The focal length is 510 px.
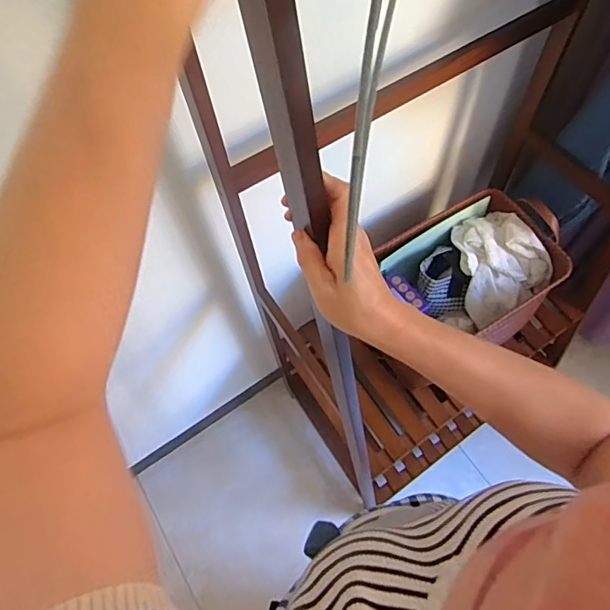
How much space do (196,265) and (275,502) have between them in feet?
2.77

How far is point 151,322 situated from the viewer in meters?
0.91

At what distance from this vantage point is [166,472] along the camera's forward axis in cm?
142.5

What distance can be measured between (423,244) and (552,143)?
13.39 inches

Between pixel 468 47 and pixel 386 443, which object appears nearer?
pixel 468 47

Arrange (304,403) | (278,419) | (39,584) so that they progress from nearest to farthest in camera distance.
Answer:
(39,584) → (304,403) → (278,419)

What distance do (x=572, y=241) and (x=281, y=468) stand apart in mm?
984

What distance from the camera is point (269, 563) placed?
138.3cm

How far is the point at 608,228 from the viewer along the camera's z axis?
1073mm

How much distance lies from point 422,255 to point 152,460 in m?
0.81

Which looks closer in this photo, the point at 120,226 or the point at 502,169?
the point at 120,226

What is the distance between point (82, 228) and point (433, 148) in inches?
38.50

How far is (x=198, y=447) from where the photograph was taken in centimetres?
147.6

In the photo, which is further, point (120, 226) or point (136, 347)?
point (136, 347)

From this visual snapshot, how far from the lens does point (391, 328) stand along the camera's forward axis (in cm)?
41.0

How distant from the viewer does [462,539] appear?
1.023 feet

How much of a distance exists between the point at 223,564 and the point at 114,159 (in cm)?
137.8

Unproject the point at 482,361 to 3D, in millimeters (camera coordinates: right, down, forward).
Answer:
(147, 45, 418)

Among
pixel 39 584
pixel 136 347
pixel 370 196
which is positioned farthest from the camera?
pixel 370 196

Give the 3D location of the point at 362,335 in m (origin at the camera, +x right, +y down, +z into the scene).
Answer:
(0.047, 0.023, 0.411)

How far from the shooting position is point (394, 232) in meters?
1.26

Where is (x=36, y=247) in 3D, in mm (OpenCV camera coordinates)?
(-109, -24, 214)

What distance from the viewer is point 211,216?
0.78 metres
